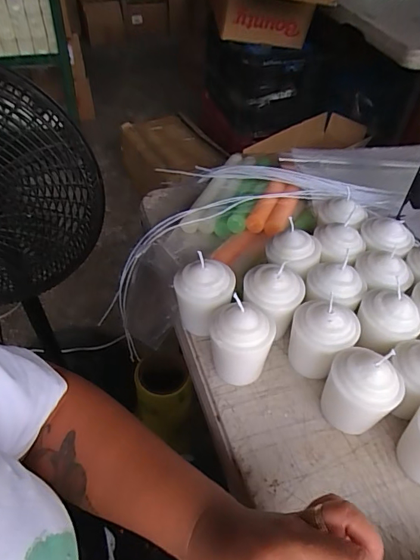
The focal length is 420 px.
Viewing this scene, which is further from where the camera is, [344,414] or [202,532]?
[344,414]

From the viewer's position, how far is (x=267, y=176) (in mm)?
563

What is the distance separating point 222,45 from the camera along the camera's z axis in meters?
1.59

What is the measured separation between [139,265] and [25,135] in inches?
9.70

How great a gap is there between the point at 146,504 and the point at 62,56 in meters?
1.89

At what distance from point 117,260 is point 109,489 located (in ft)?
4.39

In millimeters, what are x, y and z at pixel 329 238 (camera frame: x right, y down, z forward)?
(128, -44, 452)

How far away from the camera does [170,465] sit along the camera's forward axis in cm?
32.1

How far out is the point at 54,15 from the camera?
5.362ft

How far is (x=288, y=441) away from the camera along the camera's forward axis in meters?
0.35

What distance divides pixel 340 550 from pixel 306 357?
0.17 meters

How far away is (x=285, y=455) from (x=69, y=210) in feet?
1.63

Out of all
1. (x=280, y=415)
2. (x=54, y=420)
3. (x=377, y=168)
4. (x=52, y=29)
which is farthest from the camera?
(x=52, y=29)

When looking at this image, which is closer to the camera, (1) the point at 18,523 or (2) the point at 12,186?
(1) the point at 18,523

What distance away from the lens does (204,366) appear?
409 millimetres

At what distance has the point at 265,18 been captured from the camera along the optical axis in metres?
1.46

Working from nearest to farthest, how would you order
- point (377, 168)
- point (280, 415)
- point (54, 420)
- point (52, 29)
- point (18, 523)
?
point (18, 523), point (54, 420), point (280, 415), point (377, 168), point (52, 29)

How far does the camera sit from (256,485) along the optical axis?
1.079ft

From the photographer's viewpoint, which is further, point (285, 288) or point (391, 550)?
point (285, 288)

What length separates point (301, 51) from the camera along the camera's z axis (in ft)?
5.11

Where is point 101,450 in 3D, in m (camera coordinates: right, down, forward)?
(-0.086, 0.135, 0.326)

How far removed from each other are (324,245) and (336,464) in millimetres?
219

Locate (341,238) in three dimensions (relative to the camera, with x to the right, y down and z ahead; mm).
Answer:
(139, -43, 445)
